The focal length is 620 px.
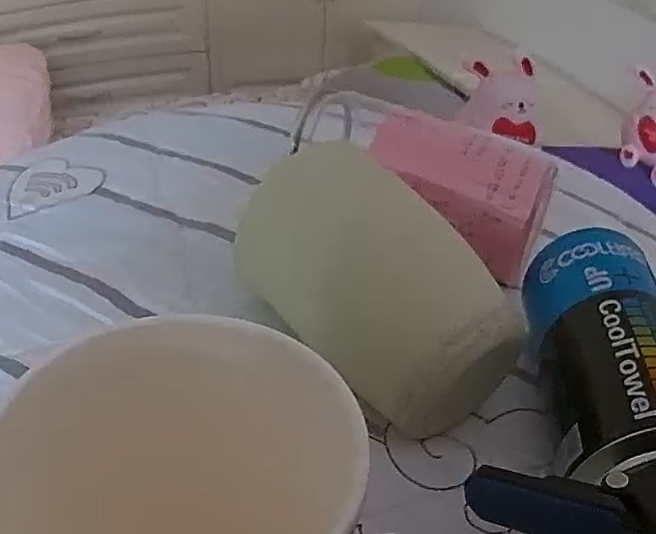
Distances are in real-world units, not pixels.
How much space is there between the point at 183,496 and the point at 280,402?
35mm

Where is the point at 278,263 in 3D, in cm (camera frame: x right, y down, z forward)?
(-1.8, -0.1, 23.1)

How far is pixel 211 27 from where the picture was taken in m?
1.839

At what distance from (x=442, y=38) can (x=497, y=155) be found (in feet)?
4.872

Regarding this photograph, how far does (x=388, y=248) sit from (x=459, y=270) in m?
0.026

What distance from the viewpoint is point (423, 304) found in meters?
0.203

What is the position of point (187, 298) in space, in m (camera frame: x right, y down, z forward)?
(-0.063, 0.014, 0.272)

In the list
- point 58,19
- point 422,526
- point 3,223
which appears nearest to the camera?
point 422,526

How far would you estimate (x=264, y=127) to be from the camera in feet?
1.382

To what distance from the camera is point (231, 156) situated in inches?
15.07

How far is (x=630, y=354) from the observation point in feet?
0.633

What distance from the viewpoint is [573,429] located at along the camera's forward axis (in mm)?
193

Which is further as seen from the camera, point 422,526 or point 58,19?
point 58,19

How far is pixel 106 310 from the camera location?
259 millimetres

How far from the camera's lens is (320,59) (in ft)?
6.667

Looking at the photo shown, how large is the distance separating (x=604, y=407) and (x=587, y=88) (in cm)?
148.8

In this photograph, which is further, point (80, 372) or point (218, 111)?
point (218, 111)

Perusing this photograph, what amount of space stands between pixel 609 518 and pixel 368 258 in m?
0.115

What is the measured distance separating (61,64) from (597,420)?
74.27 inches

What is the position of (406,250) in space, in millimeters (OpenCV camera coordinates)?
(27, -6, 214)

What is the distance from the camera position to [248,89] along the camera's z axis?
78.63 inches

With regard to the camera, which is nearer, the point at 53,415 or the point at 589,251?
the point at 53,415

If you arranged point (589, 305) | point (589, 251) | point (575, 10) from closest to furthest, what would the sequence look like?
1. point (589, 305)
2. point (589, 251)
3. point (575, 10)
